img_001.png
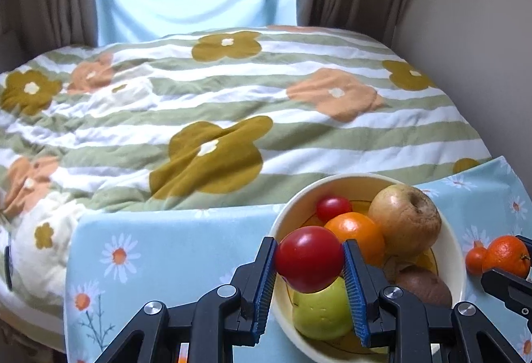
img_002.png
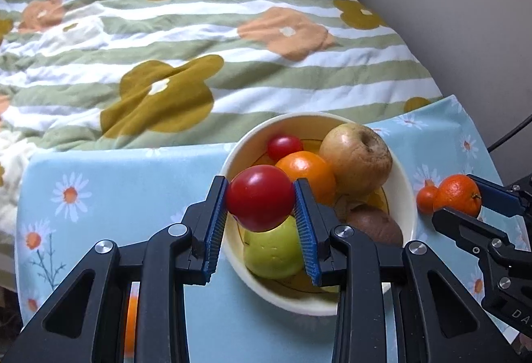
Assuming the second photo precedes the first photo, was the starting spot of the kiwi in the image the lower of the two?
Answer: No
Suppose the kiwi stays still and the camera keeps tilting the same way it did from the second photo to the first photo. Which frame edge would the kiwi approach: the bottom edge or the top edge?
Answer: The bottom edge
